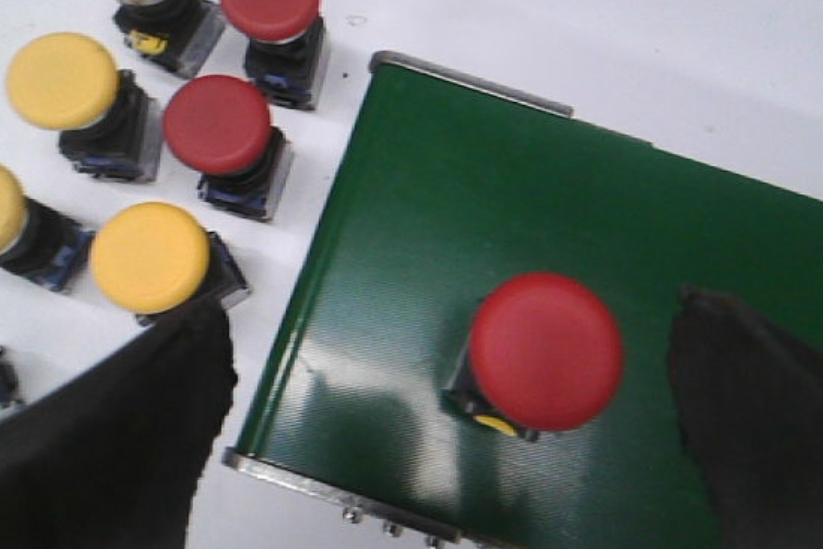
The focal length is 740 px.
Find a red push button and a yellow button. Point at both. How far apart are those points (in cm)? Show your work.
Red push button: at (217, 126), depth ≈ 26.5 cm
Yellow button: at (151, 250), depth ≈ 25.1 cm
Gap in the image plane ≈ 4.6 cm
Depth gap = 26.5 − 25.1 = 1.4 cm
Distance = √(gap in the image plane² + depth gap²) = √(4.6² + 1.4²) = 4.8 cm
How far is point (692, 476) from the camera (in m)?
0.250
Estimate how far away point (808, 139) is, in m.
0.369
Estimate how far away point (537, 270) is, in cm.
26.6
